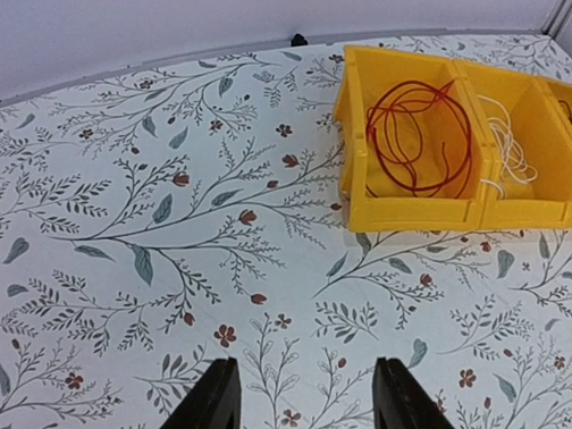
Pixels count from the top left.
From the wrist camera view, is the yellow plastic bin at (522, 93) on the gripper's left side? No.
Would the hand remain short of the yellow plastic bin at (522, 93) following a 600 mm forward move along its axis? No.
